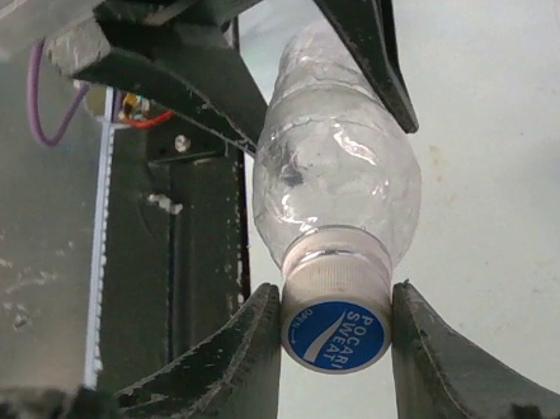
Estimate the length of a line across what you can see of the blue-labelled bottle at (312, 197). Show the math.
Real span ~ 5.4 cm
Endpoints: (253, 197), (419, 197)
Span in the image = 419 - 253 = 166 px
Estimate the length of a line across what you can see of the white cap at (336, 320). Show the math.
Real span ~ 3.9 cm
Endpoints: (335, 372), (338, 228)
Span in the image = sqrt((338 - 335)**2 + (372 - 228)**2) = 144 px
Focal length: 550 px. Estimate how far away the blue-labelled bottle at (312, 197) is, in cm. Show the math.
Distance = focal length * real span / span in the image = 550 * 5.4 / 166 = 17.9 cm
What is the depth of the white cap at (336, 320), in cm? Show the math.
Distance = focal length * real span / span in the image = 550 * 3.9 / 144 = 14.9 cm
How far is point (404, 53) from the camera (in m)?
0.51
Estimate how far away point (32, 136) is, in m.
0.52
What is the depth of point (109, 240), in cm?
46.6
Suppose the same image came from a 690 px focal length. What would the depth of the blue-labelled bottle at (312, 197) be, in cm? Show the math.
Distance = focal length * real span / span in the image = 690 * 5.4 / 166 = 22.4 cm
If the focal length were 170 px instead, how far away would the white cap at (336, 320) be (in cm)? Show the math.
Distance = focal length * real span / span in the image = 170 * 3.9 / 144 = 4.6 cm
